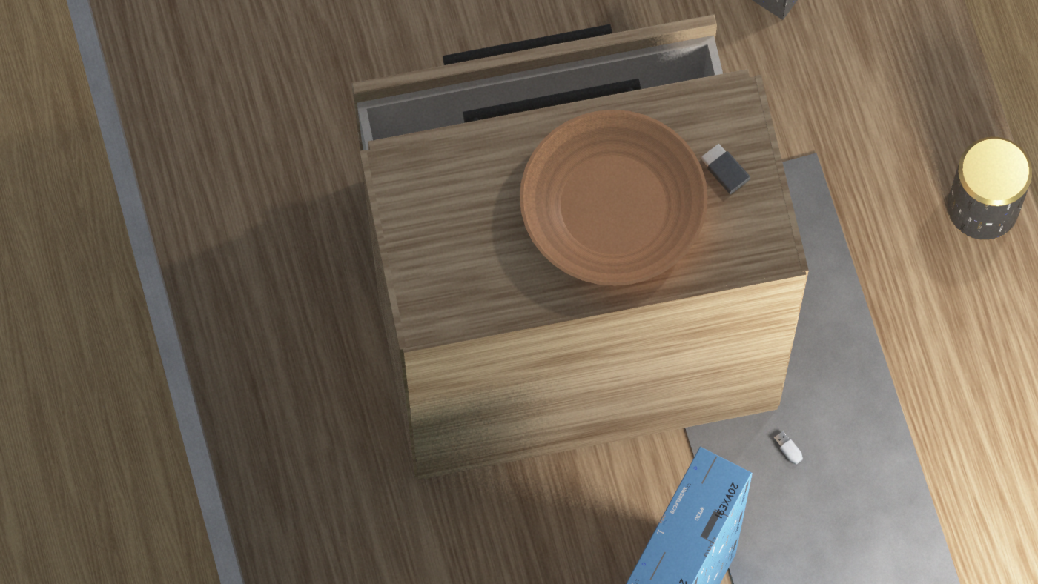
Input: What depth does the camera see the can at (989,187) at? Report lengths in feet. Round it. Leave out the unit.
Output: 12
Input: depth from camera for the spot at (407,327)
Report lengths in feet. Round it. Leave out the unit.
Output: 11
Input: From this vantage point, how far off is the spot at (786,285)? Report lengths in feet. Round it. Leave out the unit.
Output: 11
Input: From where this photo was taken, how far away is the plate at (613,197)? Report lengths in feet. Round it. Leave out the unit.
Output: 11
Input: Depth to the plug at (788,448), please. Report lengths in feet. Round it. Leave out the unit.
Output: 12
Input: Estimate depth: the spot at (438,446). Report lengths in feet. Round it. Leave out the unit.
Output: 11
